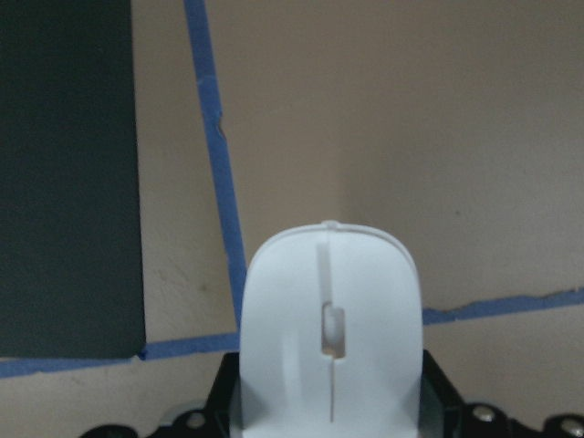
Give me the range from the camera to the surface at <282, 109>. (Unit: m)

0.217 m.

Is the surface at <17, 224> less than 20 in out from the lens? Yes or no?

yes

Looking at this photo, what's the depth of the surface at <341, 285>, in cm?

I'd estimate 13.2 cm.

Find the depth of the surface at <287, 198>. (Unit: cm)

That's 22.2 cm.

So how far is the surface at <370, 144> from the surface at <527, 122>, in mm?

Roughly 85 mm.

